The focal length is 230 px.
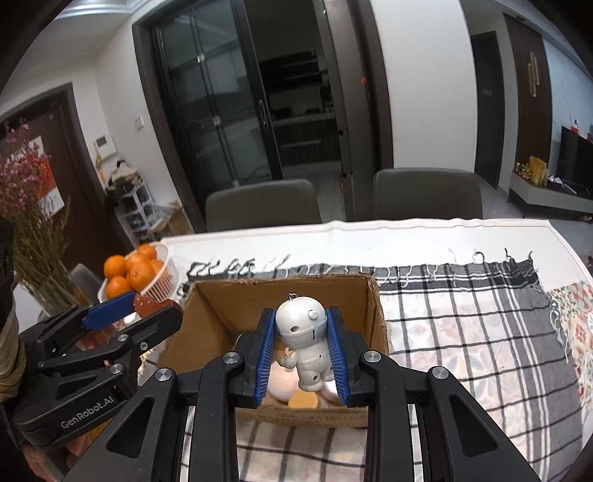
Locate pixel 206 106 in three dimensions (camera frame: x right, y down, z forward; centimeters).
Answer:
(-63.7, -101.6, 122.4)

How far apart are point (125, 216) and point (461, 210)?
2167mm

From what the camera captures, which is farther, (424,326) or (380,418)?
(424,326)

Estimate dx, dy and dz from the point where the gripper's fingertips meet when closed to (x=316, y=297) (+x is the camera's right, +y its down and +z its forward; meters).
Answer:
(0.019, 0.015, 0.147)

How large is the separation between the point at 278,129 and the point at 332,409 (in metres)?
3.449

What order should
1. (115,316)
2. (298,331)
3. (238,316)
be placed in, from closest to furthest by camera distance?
(298,331) → (115,316) → (238,316)

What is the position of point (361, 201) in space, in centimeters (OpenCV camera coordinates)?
(47.0, -41.0, 167.9)

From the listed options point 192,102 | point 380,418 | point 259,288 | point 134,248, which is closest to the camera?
point 380,418

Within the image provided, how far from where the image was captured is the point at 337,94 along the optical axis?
120.8cm

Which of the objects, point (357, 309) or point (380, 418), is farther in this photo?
point (357, 309)

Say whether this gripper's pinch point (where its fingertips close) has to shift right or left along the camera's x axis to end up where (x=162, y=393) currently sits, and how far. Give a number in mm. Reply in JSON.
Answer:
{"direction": "left", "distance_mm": 45}

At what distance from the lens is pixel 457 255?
0.434 m

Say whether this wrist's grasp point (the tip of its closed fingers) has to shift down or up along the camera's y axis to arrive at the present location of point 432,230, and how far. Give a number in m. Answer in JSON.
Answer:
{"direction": "up", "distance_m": 0.101}

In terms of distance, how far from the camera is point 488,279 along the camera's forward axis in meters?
0.359

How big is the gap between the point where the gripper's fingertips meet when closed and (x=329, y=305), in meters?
0.162

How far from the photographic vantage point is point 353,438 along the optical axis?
0.729 feet

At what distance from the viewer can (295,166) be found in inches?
128.15

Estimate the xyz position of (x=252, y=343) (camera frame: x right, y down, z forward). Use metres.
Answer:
(-0.019, 0.037, 0.088)

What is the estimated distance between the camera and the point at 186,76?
1.066m

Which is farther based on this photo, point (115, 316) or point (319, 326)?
point (115, 316)

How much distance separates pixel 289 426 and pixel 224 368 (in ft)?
0.877

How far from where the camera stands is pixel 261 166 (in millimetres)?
1500

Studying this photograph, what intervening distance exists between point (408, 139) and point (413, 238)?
94.4cm

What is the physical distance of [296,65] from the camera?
2.390m

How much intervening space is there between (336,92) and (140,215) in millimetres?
1732

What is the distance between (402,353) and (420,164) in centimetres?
127.8

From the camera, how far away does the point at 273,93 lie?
2864 millimetres
